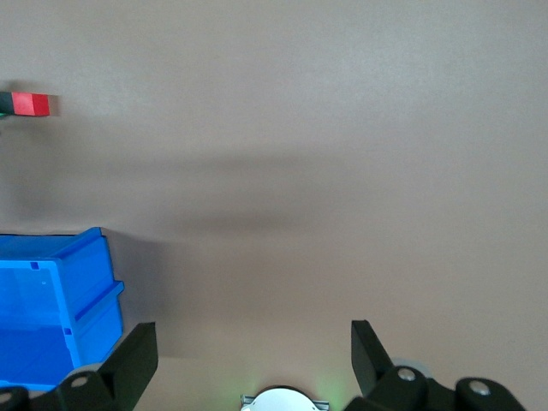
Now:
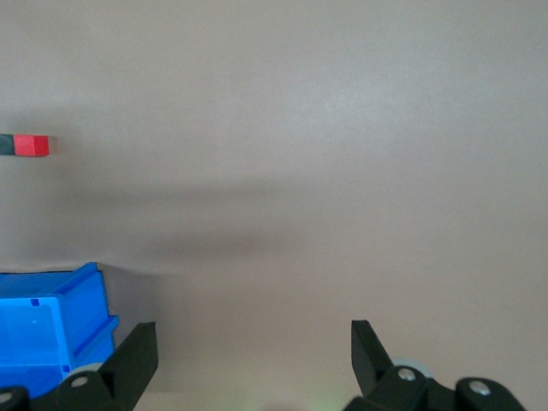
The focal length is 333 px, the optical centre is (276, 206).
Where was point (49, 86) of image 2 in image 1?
[45, 40]
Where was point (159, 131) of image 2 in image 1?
[161, 90]
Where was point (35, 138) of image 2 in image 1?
[34, 96]
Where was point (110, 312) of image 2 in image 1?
[115, 278]
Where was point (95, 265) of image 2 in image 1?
[99, 230]
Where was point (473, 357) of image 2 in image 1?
[489, 342]
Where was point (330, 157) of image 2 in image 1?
[344, 122]
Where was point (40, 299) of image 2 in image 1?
[39, 262]
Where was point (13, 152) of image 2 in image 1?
[11, 111]
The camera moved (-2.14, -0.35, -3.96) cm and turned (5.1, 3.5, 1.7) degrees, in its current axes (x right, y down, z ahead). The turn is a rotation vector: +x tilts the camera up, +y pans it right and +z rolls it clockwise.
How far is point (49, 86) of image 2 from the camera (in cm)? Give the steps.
In image 1: (45, 40)
Lens distortion: small
Corrected for the turn = (45, 40) rotated by (-5.1, -3.5, -1.7) degrees = (19, 76)
Parallax in x = 19 - 49 = -30 px
Pixels from centre = 19 - 276 = -257 px
Depth = (focal length * move right - pixels from centre * move ahead) / parallax = (333 * (-2.14) - (-257) * (-3.96)) / (-30) = (-712.62 - 1017.72) / (-30) = -1730.34 / (-30) = 57.7 cm
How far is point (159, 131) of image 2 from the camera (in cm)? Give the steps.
In image 1: (161, 90)
Lens distortion: small
Corrected for the turn = (161, 90) rotated by (-5.1, -3.5, -1.7) degrees = (138, 124)
Parallax in x = 138 - 159 = -21 px
Pixels from centre = 138 - 276 = -138 px
Depth = (focal length * move right - pixels from centre * move ahead) / parallax = (333 * (-2.14) - (-138) * (-3.96)) / (-21) = (-712.62 - 546.48) / (-21) = -1259.1 / (-21) = 60.0 cm
